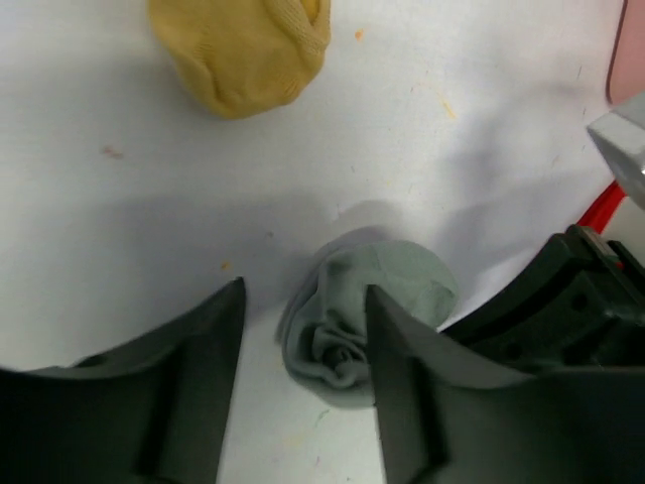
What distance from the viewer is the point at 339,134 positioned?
0.560 ft

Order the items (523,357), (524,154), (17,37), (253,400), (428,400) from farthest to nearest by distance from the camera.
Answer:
(524,154), (253,400), (523,357), (17,37), (428,400)

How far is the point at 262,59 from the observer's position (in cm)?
12.3

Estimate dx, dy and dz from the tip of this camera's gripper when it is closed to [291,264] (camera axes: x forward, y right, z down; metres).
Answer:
(0.025, -0.007, -0.009)

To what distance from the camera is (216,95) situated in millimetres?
120

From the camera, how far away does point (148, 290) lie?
0.455 ft

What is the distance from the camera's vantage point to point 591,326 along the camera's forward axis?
138 mm

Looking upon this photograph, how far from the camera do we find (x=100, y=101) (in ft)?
0.379

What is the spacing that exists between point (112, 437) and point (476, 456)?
0.055 m

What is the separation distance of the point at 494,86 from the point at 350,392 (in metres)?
0.190

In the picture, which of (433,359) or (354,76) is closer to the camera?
(433,359)

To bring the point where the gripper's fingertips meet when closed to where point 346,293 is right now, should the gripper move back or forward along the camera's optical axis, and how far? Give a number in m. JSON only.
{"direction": "forward", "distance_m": 0.025}

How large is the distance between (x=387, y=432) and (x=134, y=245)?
99 millimetres

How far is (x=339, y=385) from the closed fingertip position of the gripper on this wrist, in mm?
41

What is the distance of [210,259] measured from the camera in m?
0.150

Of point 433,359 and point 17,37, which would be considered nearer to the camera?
point 433,359

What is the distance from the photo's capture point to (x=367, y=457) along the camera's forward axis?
0.249 metres

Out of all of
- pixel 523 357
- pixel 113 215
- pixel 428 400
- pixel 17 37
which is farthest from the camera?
pixel 523 357

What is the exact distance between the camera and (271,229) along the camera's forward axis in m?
0.163

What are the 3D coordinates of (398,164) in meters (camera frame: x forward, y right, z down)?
(0.197, 0.039, -0.040)

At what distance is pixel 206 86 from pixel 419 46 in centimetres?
11.6

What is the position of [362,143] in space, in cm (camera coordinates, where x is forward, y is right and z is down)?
(18.0, 1.9, -4.6)

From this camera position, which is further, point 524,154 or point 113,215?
point 524,154

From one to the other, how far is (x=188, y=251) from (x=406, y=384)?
92 mm

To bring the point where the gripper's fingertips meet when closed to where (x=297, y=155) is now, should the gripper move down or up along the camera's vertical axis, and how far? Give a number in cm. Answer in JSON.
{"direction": "up", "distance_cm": 5.4}

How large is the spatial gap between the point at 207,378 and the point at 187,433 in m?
0.016

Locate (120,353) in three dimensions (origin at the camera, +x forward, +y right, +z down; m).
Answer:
(0.081, -0.041, 0.022)
